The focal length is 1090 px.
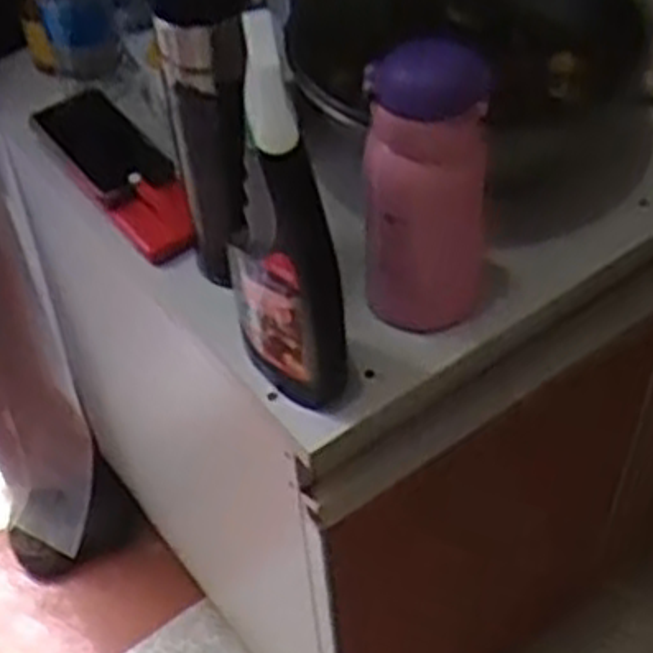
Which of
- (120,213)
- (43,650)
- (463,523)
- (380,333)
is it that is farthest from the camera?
(463,523)

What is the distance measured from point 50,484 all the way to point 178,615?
23.9 cm

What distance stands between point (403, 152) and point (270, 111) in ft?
0.438

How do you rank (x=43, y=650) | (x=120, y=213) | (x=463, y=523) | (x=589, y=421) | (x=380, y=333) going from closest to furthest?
1. (x=380, y=333)
2. (x=120, y=213)
3. (x=43, y=650)
4. (x=589, y=421)
5. (x=463, y=523)

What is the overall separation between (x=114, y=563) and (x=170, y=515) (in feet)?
0.448

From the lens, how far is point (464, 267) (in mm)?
778

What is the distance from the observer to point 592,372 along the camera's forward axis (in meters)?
1.454

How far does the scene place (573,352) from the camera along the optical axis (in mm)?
905

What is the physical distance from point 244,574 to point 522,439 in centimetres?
50.3

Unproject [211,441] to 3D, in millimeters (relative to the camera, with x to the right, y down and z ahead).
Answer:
(-128, 128, 1204)

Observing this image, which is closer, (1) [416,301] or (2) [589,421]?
(1) [416,301]

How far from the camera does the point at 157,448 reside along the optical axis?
125.2cm

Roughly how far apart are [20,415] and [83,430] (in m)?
0.078

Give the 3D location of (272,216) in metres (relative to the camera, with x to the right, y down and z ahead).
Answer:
(-0.031, -0.063, 0.628)

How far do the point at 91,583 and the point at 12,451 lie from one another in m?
0.207

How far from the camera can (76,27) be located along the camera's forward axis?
0.907m

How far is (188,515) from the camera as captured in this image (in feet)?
4.272

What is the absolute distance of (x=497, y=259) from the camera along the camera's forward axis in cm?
81.0

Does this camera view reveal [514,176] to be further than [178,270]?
Yes

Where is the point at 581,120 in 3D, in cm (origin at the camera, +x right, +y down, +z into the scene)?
(20.8, -16.7, 91.1)

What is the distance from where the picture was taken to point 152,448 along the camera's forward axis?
49.32 inches

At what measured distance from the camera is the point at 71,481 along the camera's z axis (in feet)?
4.528

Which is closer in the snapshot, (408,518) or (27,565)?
(27,565)
